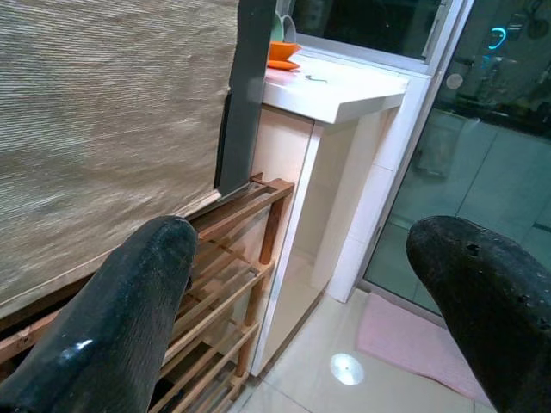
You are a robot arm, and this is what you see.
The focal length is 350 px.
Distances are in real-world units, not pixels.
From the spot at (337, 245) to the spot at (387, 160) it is 29.7 cm.
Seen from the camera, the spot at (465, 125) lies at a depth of 104.8 cm.
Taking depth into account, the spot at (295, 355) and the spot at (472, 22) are 107.3 cm apart.
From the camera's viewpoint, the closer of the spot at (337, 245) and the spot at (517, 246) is the spot at (517, 246).
